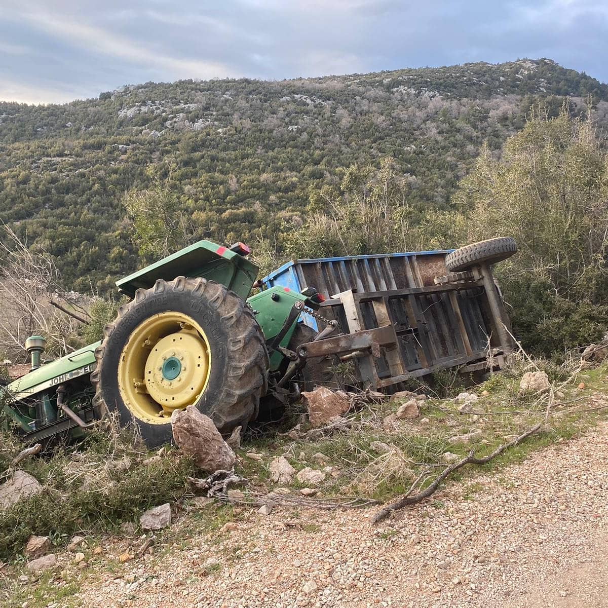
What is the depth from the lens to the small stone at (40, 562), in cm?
278.5
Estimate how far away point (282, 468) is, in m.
3.602
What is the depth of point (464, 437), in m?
3.982
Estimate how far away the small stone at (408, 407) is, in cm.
469.1
